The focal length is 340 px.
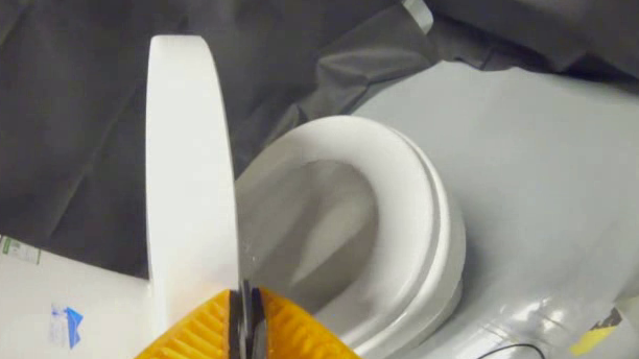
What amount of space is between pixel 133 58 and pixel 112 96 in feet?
0.423

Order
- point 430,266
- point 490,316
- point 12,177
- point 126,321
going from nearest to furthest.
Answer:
point 430,266, point 126,321, point 490,316, point 12,177

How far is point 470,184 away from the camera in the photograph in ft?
2.279

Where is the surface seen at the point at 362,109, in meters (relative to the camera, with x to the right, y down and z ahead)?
(0.150, -0.263, 1.090)

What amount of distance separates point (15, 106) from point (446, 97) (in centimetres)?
114.8

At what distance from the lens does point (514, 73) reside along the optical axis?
0.722m

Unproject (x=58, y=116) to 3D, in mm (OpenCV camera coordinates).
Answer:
(-657, -182, 656)

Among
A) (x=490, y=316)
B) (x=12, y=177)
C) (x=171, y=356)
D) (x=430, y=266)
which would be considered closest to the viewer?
(x=171, y=356)

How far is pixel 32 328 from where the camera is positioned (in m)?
0.264

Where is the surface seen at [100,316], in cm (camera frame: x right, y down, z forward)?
(-30.5, 24.4, 37.8)

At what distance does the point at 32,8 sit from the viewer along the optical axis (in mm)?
470

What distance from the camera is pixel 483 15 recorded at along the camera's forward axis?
57.6 cm

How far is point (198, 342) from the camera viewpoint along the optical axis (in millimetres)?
96

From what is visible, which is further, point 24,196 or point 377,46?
point 377,46

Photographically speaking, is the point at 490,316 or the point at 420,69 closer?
the point at 490,316

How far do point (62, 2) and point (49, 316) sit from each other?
0.793 m

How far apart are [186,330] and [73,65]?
2.794 ft

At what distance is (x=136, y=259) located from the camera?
40.06 inches

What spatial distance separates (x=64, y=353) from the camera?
27.2 cm

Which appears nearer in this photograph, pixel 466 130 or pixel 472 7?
pixel 472 7

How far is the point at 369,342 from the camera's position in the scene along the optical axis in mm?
284

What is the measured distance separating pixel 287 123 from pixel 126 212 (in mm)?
627

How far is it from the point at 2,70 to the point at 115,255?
0.775 meters
